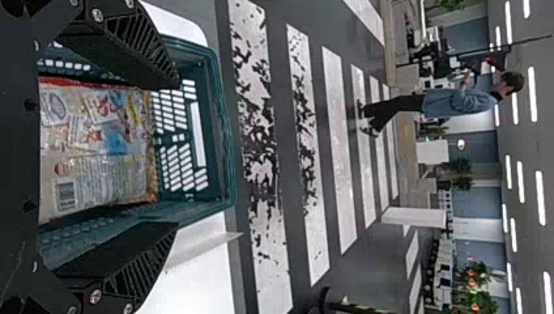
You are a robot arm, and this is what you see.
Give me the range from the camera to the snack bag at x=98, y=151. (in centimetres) 34.1 cm
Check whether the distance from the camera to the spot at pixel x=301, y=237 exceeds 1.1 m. yes
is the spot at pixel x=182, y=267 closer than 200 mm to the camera no
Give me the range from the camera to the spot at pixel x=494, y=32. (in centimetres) 999.7 cm
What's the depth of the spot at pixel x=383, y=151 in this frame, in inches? 195.1 in
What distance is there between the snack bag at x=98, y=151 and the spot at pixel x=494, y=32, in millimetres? 13265 mm
